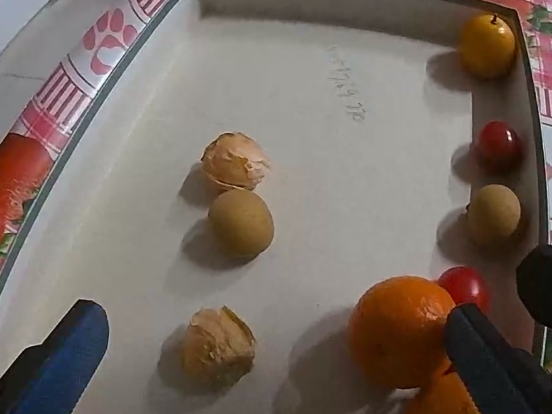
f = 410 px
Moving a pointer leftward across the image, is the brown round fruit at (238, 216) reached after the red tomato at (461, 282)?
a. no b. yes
b

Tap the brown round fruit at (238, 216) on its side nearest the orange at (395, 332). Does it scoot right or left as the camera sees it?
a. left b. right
a

